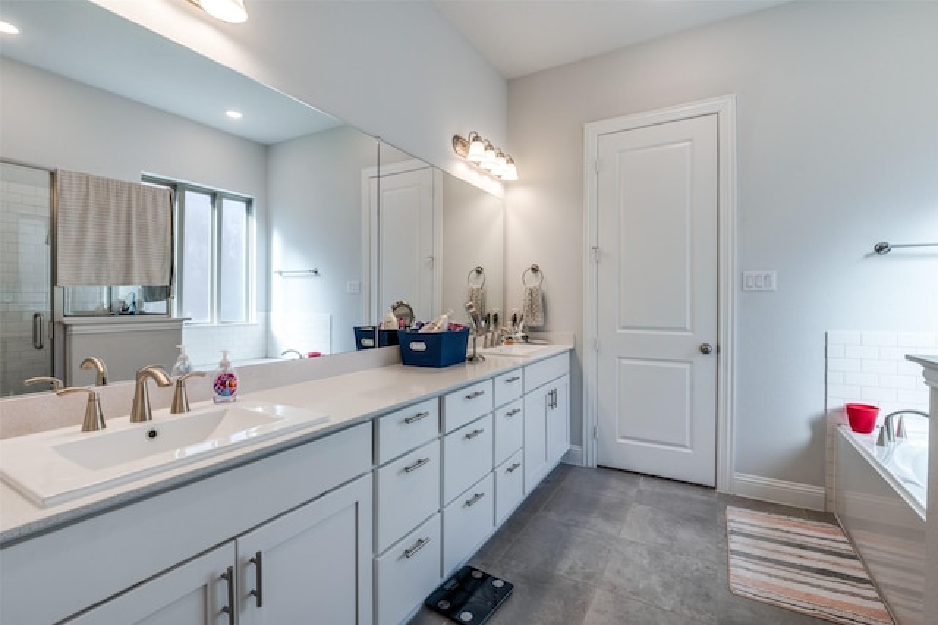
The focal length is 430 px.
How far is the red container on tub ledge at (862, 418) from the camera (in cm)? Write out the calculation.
Edge pixels: (845, 411), (879, 411)
Actual size ≈ 17.7 cm
Size in the image = 879 − 845 = 34 px
Distance = focal length × actual size ÷ size in the image = 430 × 17.7 ÷ 34 = 223.9 cm
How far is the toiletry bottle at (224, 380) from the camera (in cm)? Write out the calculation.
Edge pixels: (225, 350), (224, 402)
Actual size ≈ 16.1 cm
Size in the image = √((225 − 224)² + (402 − 350)²) = 52 px
Distance = focal length × actual size ÷ size in the image = 430 × 16.1 ÷ 52 = 133.1 cm
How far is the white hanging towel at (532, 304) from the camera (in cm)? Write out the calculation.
Edge pixels: (533, 285), (533, 328)
Actual size ≈ 30.8 cm
Size in the image = 328 − 285 = 43 px
Distance = focal length × actual size ÷ size in the image = 430 × 30.8 ÷ 43 = 308.0 cm
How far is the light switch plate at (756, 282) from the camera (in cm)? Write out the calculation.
Edge pixels: (742, 281), (776, 281)
Actual size ≈ 20.1 cm
Size in the image = 776 − 742 = 34 px
Distance = focal length × actual size ÷ size in the image = 430 × 20.1 ÷ 34 = 254.2 cm
